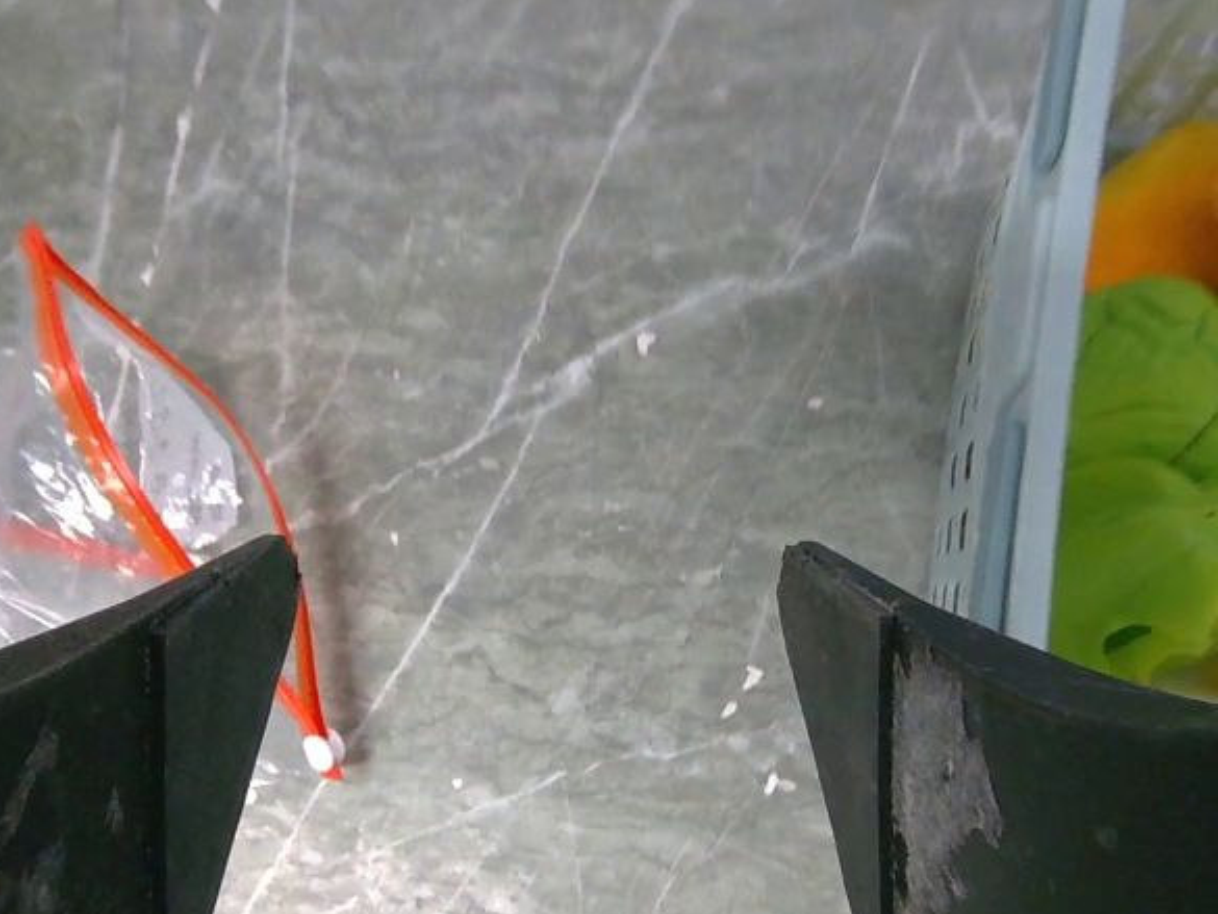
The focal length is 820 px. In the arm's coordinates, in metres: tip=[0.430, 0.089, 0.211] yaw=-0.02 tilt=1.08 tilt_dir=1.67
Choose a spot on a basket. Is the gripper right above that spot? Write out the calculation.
Basket: pixel (1142, 23)
Spot straight below the gripper: (661, 584)
Offset right in the picture ≈ 0.188 m
Offset up in the picture ≈ 0.205 m
Picture right, in the arm's axes = (cos(yaw), sin(yaw)) = (cos(-0.02), sin(-0.02)) = (1.000, -0.020)
Picture up, in the arm's axes = (-sin(yaw), cos(yaw)) = (0.020, 1.000)
Move = offset right × picture right + offset up × picture up = 0.188 × (1.000, -0.020) + 0.205 × (0.020, 1.000) = (0.192, 0.201) m
Goal = tip + move = (0.430, 0.089) + (0.192, 0.201) = (0.622, 0.290) m
Distance to move = √(0.192² + 0.201²) = 0.278 m
Lined up (within 0.02 m)? 0.278 ≥ 0.02, so no
